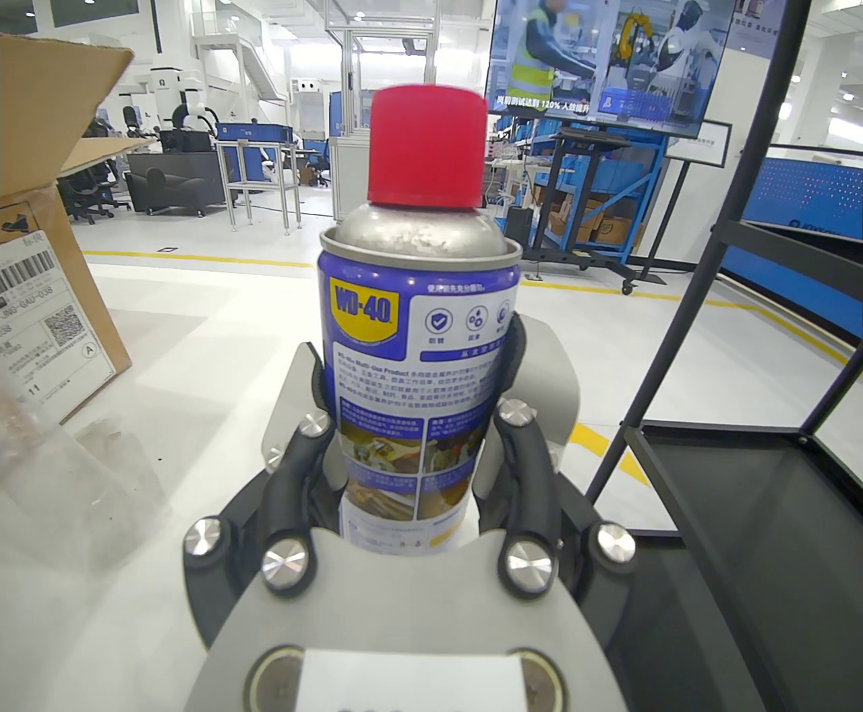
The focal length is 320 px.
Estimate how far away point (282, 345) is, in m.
0.34
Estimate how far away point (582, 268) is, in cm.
263.3
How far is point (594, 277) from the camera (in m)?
2.61
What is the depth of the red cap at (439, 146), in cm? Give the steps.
Actual size ≈ 2.9 cm
Edges: (371, 143), (485, 149)
Size in pixels = √((485 - 371)² + (149 - 143)²) = 114 px
Depth = focal length · actual size / size in pixels = 320 · 2.9 / 114 = 8.1 cm
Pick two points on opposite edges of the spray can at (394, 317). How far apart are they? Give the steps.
Actual size ≈ 5.2 cm
Edges: (321, 309), (506, 330)
Size in pixels = √((506 - 321)² + (330 - 309)²) = 186 px
